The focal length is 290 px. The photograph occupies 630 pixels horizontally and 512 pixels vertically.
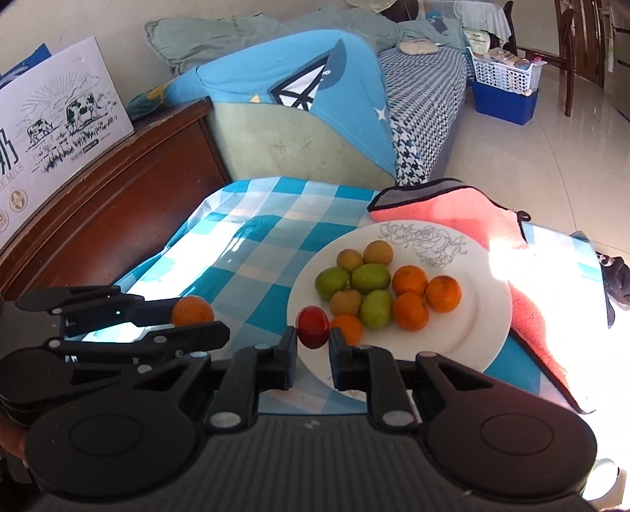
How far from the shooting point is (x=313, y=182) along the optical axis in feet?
1.484

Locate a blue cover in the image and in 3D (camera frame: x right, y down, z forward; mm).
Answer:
(284,102), at (-38, -233, 377)

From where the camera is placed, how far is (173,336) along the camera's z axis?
0.146 meters

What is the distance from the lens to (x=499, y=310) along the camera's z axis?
0.206 metres

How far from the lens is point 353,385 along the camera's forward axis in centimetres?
9.5

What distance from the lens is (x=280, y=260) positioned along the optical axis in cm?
35.0

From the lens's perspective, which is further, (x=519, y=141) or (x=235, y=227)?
(x=519, y=141)

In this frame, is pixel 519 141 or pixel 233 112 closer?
pixel 233 112

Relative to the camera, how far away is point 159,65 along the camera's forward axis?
1.997 ft

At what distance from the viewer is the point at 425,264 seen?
0.914 feet

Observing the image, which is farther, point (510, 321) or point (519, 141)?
point (519, 141)

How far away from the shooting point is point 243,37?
70.7 cm

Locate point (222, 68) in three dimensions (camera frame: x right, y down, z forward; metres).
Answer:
(-0.143, -0.317, 0.382)

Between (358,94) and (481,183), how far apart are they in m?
0.798

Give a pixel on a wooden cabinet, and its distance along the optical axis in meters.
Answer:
(99, 205), 0.328 meters

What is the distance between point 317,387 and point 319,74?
0.362m

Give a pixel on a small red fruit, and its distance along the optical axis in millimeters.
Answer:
[312, 327], 138 millimeters

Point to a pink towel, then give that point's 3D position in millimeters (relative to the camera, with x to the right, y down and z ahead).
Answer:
(465,205), at (174, -67, 294)

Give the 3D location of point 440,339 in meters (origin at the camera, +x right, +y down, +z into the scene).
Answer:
(0.106, 0.061, 0.216)

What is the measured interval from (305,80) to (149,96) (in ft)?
1.368

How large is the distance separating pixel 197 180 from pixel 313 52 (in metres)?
0.298
